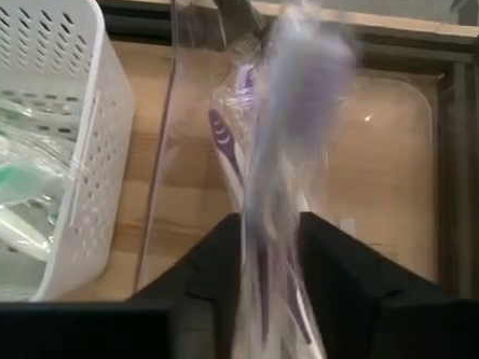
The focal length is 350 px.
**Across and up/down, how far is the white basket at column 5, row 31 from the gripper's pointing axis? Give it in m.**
Go 0.143 m to the left and 0.058 m up.

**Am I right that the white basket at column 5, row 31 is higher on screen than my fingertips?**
Yes.

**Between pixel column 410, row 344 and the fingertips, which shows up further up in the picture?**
The fingertips are further up in the picture.

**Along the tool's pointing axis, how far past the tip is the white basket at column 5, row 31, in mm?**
111 mm more.

